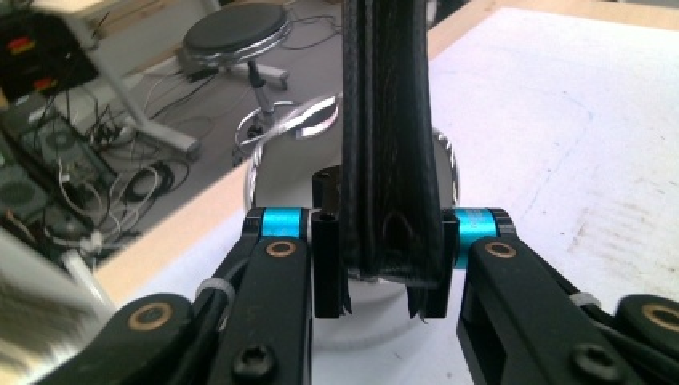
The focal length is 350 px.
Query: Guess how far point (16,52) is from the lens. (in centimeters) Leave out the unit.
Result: 184
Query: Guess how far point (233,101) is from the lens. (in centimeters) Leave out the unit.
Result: 171
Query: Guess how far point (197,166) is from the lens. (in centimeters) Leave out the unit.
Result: 141
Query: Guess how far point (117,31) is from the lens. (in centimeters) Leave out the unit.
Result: 139
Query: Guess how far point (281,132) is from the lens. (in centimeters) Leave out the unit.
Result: 21
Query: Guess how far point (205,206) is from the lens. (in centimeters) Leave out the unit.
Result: 37
